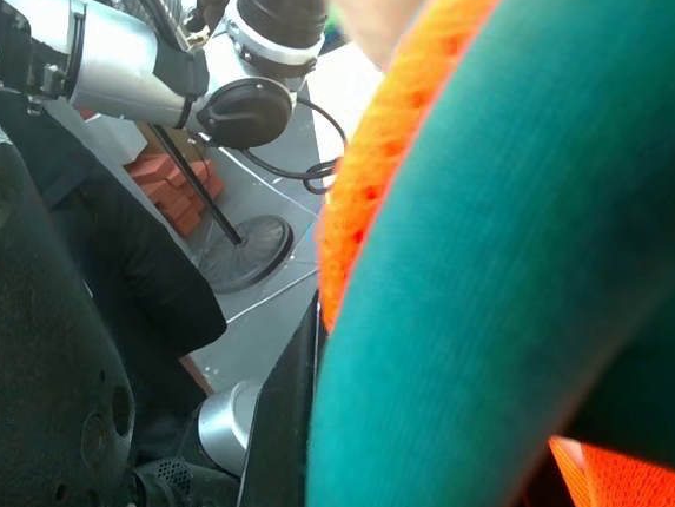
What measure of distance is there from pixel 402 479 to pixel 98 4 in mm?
333

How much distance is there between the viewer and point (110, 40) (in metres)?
0.287

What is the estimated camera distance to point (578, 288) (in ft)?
0.164

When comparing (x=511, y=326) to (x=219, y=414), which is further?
(x=219, y=414)

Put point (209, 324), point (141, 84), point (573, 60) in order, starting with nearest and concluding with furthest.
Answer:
point (573, 60)
point (141, 84)
point (209, 324)

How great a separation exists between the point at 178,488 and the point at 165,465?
0.095 ft

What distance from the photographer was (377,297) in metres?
0.058

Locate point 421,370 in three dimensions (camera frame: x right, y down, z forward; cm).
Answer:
(1.0, 1.4, 5.4)

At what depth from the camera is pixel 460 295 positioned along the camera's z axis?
0.052 m

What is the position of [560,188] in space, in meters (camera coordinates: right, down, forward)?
(0.023, -0.007, 0.048)

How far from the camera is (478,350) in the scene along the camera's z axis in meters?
0.052

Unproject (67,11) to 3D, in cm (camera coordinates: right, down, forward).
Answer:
(-16.0, -14.4, 27.0)

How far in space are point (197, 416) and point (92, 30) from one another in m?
0.325

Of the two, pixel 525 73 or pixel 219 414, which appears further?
pixel 219 414

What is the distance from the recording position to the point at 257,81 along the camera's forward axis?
320 mm

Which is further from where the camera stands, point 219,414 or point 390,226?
point 219,414

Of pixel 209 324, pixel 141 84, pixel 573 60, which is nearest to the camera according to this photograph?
pixel 573 60

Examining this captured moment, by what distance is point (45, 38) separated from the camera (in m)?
0.264

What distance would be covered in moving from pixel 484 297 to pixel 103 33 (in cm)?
31.8

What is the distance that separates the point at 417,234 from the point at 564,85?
2.2 centimetres

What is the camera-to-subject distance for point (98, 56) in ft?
0.936

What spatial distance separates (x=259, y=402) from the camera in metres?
0.070
